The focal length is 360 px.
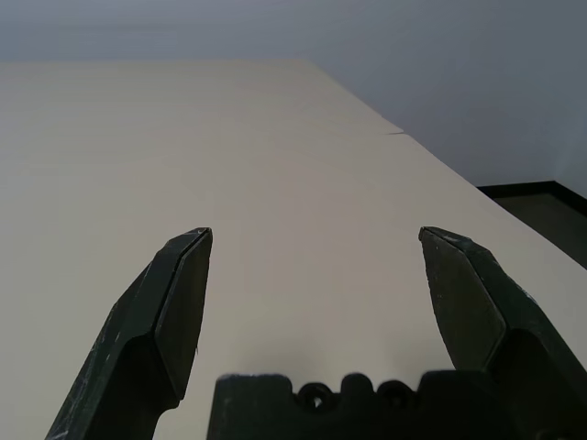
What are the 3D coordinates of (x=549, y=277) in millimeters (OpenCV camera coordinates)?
(172, 38, 235)

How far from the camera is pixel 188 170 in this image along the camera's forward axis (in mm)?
359

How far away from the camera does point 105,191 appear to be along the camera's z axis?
1.066 feet

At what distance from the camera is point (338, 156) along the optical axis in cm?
39.4

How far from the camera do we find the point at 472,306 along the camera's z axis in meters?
0.086

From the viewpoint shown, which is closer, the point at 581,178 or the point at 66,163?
the point at 66,163

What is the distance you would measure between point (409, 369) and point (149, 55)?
0.899 m

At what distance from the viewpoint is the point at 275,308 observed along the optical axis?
0.210m

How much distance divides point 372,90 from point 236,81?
1.841 ft

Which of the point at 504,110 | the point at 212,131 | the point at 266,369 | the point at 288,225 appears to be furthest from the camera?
the point at 504,110

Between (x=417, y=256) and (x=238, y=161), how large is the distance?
210 mm

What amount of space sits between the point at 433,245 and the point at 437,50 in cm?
117.9

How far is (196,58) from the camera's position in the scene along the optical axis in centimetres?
87.3

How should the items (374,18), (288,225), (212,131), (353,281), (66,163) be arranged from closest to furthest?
(353,281)
(288,225)
(66,163)
(212,131)
(374,18)

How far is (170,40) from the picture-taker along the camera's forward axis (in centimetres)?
83.8

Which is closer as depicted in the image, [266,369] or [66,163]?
[266,369]

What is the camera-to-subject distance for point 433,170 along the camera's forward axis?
36.6 cm

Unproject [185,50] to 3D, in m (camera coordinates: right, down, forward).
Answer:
(-0.246, -0.403, 0.858)

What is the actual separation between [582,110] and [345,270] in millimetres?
1645

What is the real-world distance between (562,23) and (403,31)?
572 mm

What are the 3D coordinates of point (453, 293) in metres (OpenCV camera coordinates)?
(0.044, 0.020, 0.096)

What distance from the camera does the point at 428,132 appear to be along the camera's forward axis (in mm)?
1259

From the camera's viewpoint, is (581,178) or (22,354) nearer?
(22,354)
